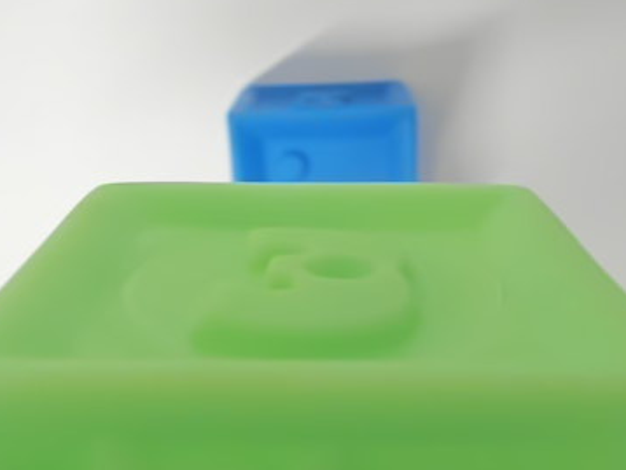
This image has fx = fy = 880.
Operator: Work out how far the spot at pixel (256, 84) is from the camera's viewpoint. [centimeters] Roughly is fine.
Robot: 30
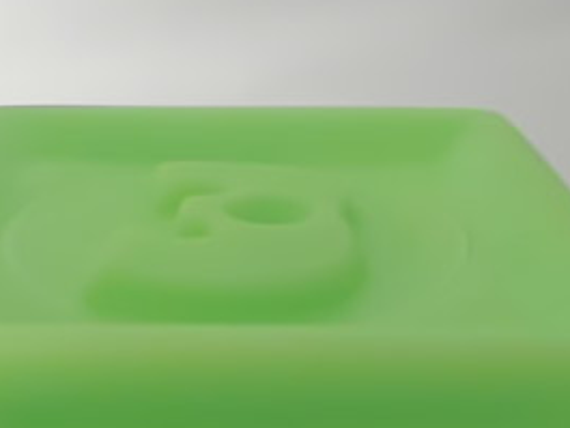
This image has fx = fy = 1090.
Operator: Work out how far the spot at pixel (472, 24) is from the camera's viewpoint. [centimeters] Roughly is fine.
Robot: 28
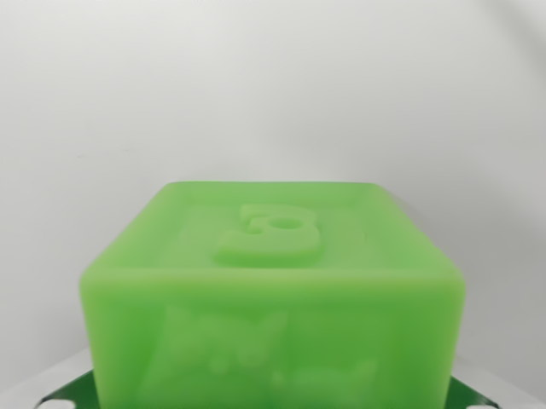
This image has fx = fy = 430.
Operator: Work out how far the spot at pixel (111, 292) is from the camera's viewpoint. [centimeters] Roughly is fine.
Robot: 7
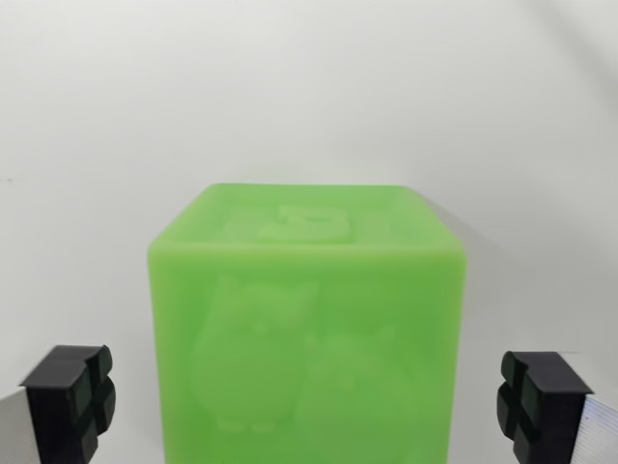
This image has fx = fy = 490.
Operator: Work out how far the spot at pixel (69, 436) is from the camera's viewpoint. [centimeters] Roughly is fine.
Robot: 9
